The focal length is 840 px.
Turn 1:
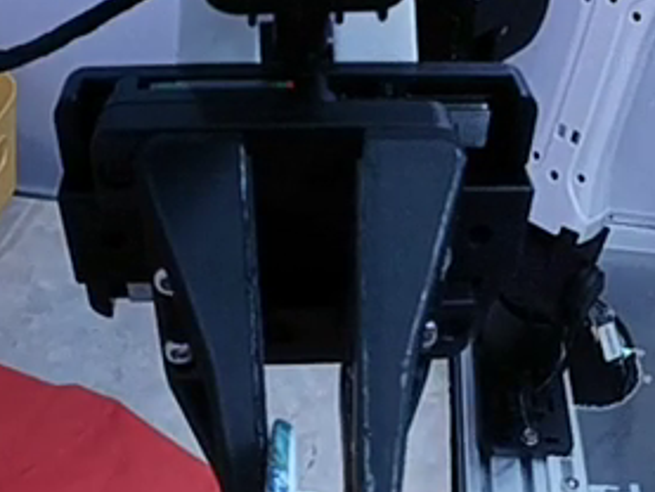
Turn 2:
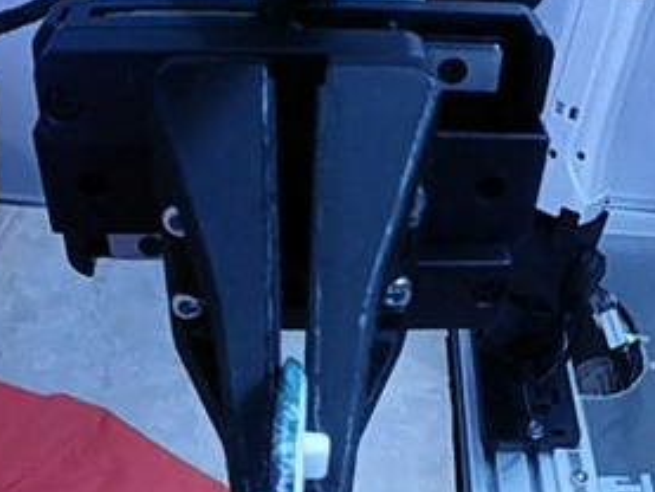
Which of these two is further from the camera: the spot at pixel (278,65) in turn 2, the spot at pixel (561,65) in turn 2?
It's the spot at pixel (561,65) in turn 2.

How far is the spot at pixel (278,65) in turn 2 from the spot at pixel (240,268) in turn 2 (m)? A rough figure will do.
Looks like 0.04 m.

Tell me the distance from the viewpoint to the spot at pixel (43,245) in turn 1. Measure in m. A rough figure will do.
Maybe 0.71 m.

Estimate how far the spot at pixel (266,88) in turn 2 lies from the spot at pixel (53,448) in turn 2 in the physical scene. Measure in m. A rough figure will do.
Roughly 0.46 m in a straight line.

